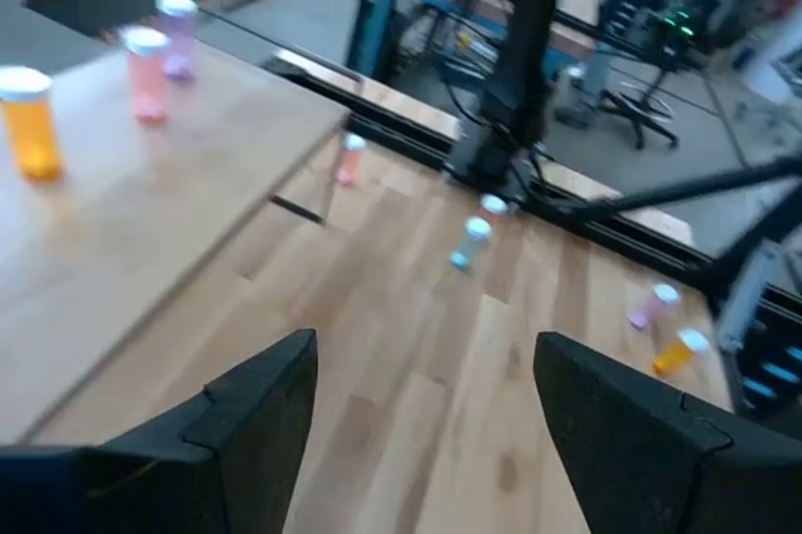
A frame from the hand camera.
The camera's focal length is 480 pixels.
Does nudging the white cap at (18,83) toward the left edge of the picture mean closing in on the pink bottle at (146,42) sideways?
no
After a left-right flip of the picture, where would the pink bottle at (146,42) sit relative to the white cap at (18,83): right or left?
left
